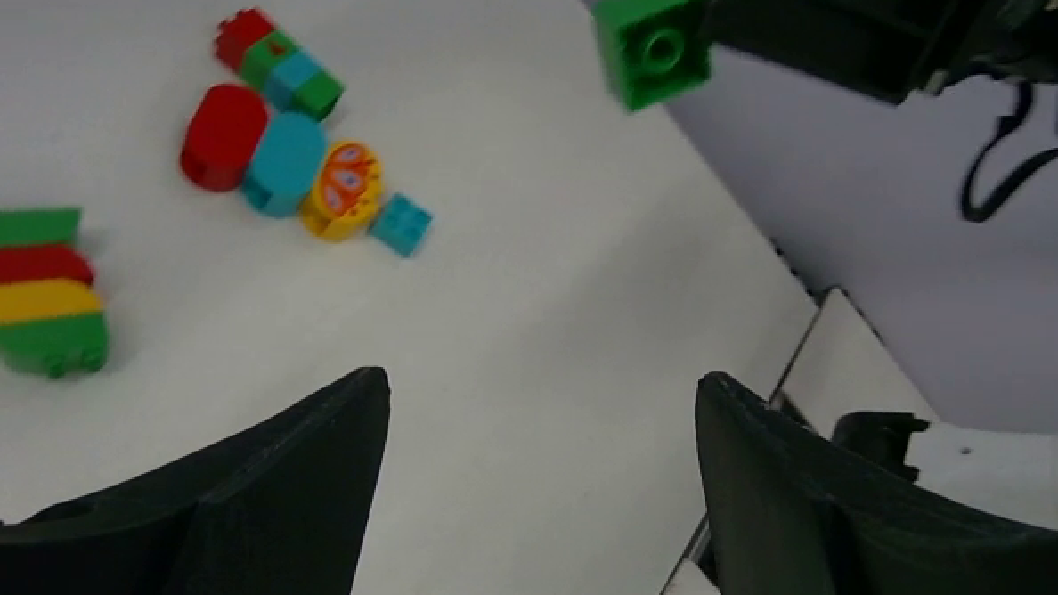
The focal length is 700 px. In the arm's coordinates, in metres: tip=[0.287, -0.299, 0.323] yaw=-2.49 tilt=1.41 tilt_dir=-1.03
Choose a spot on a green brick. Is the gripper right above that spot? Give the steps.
Green brick: at (651, 43)
Where the gripper would land: (240, 555)
Offset right in the picture: about 0.029 m
Offset up in the picture: about 0.112 m
Picture right, in the arm's axes = (cos(yaw), sin(yaw)) = (cos(-2.49), sin(-2.49)) = (-0.795, -0.606)
Picture up, in the arm's axes = (-sin(yaw), cos(yaw)) = (0.606, -0.795)
Move = offset right * picture right + offset up * picture up = 0.029 * (-0.795, -0.606) + 0.112 * (0.606, -0.795) = (0.045, -0.107) m
Target = tip + move = (0.287, -0.299) + (0.045, -0.107) = (0.332, -0.406) m
Distance to move = sqrt(0.045^2 + (-0.107)^2) = 0.116 m
Lined up (within 0.02 m)? 0.116 >= 0.02, so no
